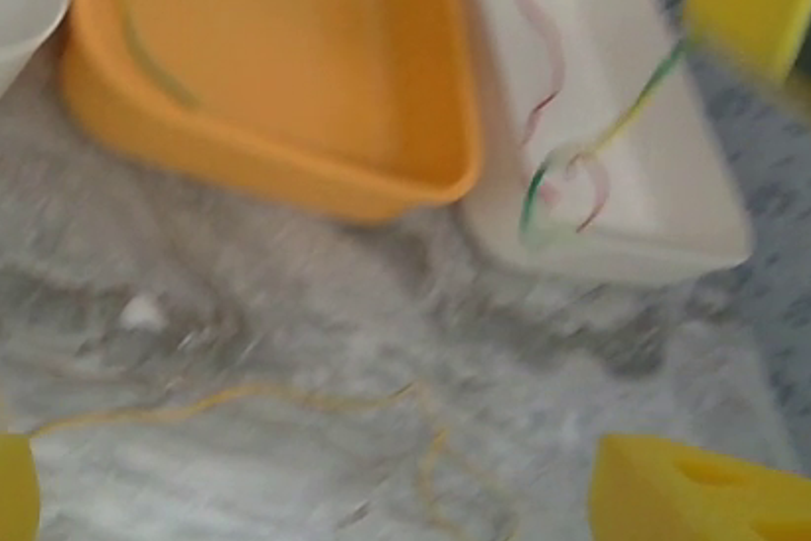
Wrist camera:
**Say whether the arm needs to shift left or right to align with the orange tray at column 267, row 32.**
left

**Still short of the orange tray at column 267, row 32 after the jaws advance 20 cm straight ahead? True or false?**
true

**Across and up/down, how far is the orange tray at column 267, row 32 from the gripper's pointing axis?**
2.9 cm to the left / 5.5 cm down

